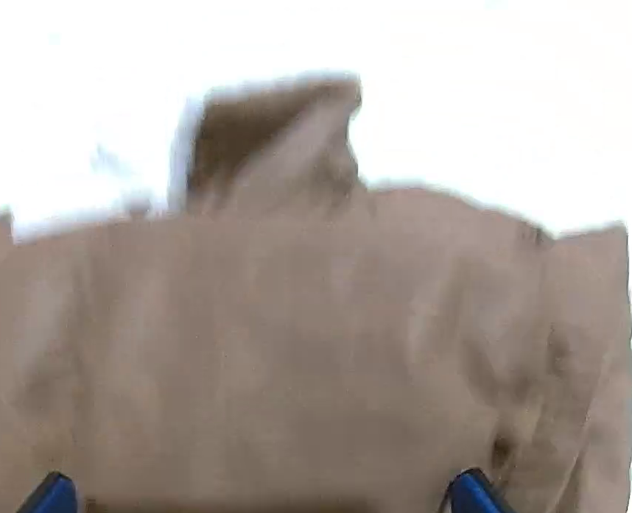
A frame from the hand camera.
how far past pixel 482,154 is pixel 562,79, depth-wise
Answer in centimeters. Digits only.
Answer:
6.2
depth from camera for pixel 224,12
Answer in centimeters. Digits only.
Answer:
47.7
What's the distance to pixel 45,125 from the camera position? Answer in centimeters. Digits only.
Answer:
40.1
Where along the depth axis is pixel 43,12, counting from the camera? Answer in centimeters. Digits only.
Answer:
49.1
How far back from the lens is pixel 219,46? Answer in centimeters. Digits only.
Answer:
44.7
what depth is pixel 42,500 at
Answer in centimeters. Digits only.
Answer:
7.7
